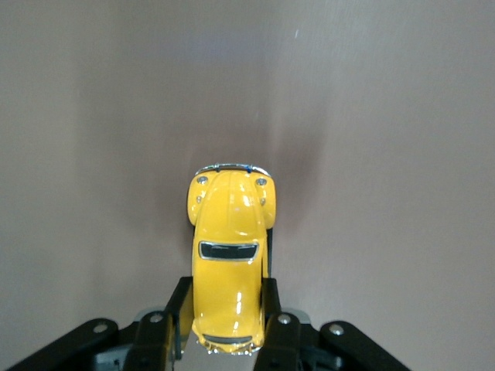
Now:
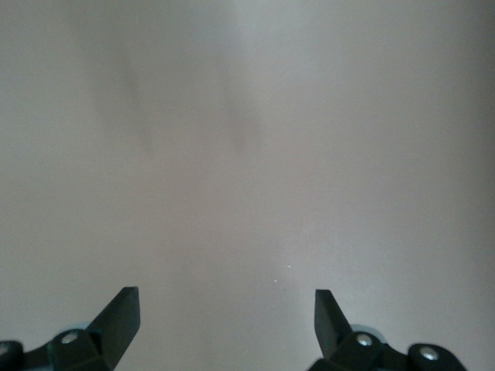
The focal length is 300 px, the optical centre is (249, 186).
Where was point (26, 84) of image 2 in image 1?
[43, 85]
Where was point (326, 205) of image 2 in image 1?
out of view
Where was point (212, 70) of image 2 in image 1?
[393, 184]
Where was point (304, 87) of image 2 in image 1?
out of view
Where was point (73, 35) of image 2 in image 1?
[165, 29]
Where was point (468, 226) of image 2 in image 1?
out of view
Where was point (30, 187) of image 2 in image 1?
out of view
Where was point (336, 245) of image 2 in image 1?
out of view
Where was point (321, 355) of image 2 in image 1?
on the gripper
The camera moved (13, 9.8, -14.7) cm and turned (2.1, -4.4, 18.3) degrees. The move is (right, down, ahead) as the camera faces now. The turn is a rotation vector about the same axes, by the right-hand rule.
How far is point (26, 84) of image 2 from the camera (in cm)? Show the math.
In image 1: (43, 85)
Lens distortion: small
Corrected for the turn = (43, 85) rotated by (-2.1, 4.4, -18.3) degrees = (58, 164)
Disparity in y = 164 − 84 = 80 px
Pixels from centre = 164 − 186 = -22 px
Depth = (focal length × move down − pixels from centre × move ahead) ÷ disparity = (300 × 9.8 − (-22) × (-14.7)) ÷ 80 = (2940 − 323.4) ÷ 80 = 2616.6 ÷ 80 = 32.7 cm
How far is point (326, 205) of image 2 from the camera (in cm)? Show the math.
In image 1: out of view, so can't triangulate
Estimated depth ≈ 32.3 cm
